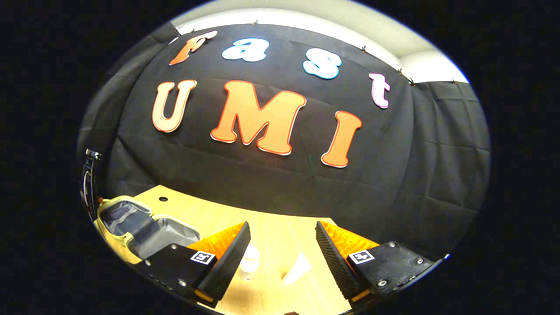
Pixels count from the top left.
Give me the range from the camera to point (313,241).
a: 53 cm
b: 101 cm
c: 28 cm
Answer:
a
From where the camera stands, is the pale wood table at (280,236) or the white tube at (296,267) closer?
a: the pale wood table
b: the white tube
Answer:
b
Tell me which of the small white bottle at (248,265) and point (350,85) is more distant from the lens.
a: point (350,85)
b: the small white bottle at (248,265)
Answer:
a
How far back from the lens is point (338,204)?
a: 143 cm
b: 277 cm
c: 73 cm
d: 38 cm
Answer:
c
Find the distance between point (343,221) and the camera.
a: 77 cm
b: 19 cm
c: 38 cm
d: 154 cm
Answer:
a
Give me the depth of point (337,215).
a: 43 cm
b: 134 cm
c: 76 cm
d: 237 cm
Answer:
c
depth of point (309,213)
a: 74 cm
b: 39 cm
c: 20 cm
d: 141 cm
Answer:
a
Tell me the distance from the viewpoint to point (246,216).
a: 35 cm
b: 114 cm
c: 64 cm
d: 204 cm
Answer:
c
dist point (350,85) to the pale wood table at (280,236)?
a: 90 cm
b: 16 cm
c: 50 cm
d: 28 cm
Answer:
a
